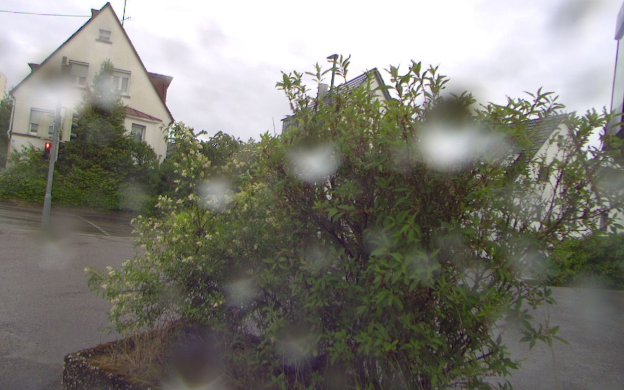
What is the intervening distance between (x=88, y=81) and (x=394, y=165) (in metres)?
27.6

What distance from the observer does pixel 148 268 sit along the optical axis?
7.84 metres

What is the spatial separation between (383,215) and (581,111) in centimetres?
104

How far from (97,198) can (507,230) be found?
78.5 ft

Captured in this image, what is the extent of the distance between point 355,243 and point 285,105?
879 mm

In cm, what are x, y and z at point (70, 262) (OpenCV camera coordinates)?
(-380, 102, 738)

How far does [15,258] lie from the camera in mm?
7187

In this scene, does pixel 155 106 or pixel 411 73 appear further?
pixel 155 106

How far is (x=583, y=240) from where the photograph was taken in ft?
7.09

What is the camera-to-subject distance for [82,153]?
77.0 feet

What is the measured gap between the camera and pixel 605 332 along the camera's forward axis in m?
7.07

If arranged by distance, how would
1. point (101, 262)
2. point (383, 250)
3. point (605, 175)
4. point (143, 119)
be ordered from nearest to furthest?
1. point (383, 250)
2. point (605, 175)
3. point (101, 262)
4. point (143, 119)

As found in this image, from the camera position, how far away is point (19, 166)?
22439 millimetres

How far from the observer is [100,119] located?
23458mm

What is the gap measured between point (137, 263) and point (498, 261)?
22.9 ft

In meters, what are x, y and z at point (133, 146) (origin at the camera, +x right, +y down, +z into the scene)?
(-9.21, -2.42, 24.64)

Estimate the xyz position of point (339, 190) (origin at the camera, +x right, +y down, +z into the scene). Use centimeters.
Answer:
(14, -3, 261)

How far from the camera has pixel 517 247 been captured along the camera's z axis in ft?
8.06

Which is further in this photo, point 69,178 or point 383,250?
point 69,178

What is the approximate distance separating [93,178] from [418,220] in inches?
932

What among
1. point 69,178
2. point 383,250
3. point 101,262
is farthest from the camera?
point 69,178

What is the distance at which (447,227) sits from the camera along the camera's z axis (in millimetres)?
2259

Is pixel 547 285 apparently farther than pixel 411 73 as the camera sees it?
Yes
